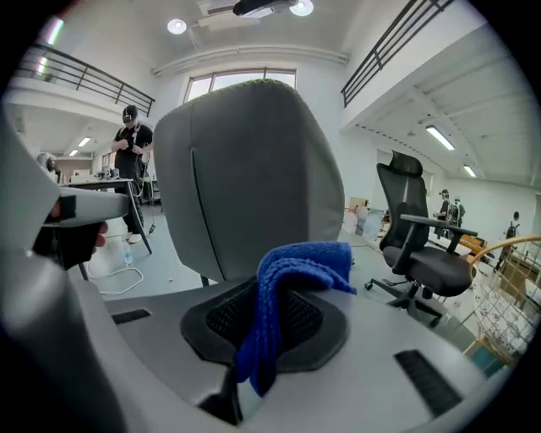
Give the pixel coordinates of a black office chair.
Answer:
(418,246)

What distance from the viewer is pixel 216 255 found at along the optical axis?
256 mm

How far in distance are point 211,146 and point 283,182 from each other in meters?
0.113

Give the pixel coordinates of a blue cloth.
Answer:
(291, 269)

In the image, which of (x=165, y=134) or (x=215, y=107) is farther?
(x=165, y=134)

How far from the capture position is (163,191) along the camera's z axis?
24.4 cm

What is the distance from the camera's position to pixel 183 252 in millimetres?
324

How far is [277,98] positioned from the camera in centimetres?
11.1

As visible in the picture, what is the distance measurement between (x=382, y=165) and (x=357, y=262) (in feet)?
3.543

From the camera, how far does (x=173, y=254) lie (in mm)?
1096

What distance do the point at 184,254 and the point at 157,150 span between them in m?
0.284

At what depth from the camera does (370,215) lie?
102.69 inches

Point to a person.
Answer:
[130, 143]

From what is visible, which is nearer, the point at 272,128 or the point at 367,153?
the point at 272,128

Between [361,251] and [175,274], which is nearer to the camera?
[175,274]

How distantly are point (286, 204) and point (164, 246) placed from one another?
5.382 feet

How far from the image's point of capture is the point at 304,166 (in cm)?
13.4

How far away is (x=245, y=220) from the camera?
0.617 ft

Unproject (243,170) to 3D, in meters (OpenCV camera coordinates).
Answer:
(-0.033, -0.058, 0.157)

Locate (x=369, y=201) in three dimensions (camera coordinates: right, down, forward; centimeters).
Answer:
(287.3, -40.2, 312.8)
